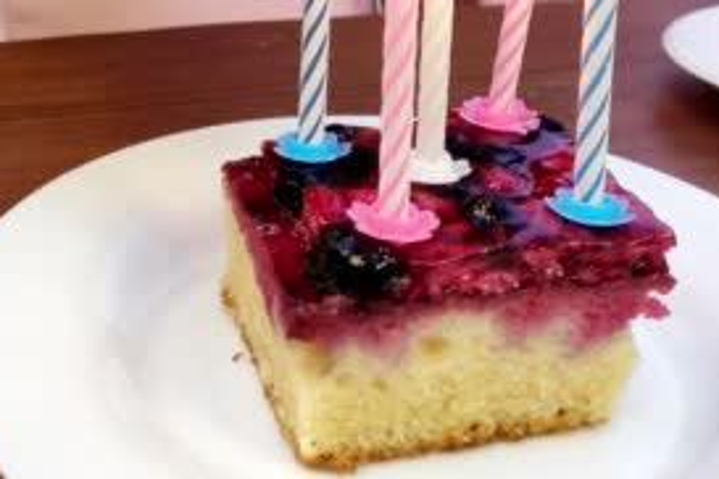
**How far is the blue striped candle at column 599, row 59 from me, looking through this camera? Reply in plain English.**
Maybe 18.5 inches.

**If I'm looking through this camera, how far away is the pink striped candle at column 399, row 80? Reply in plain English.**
The camera is 18.3 inches from the pink striped candle at column 399, row 80.

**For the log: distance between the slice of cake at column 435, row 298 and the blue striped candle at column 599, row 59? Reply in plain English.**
Roughly 2.5 inches in a straight line.

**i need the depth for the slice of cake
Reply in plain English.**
I'd estimate 18.2 inches.

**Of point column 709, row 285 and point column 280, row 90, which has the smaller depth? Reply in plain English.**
It's point column 709, row 285.

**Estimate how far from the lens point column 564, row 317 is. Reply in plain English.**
About 18.7 inches.

